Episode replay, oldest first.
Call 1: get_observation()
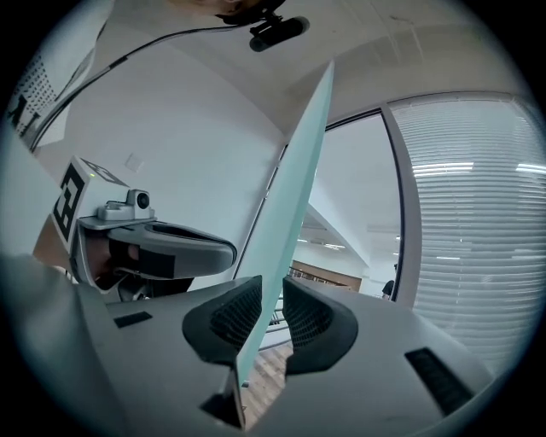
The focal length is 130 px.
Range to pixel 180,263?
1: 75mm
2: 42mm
1
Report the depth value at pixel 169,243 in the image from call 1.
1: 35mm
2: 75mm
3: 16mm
2
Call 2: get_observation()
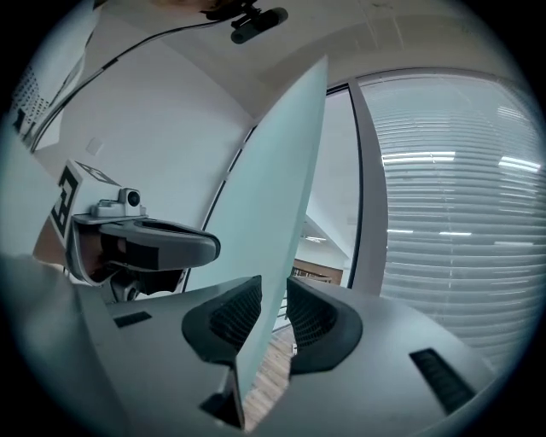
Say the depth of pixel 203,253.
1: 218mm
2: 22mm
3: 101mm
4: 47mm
3
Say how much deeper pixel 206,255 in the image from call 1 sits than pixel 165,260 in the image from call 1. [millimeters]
21mm.
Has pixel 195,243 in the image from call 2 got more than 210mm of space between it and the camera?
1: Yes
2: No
2
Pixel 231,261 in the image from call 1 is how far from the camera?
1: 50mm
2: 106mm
2
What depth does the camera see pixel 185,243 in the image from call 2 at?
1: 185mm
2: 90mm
2
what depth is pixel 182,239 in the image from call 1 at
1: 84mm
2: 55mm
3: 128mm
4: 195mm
1
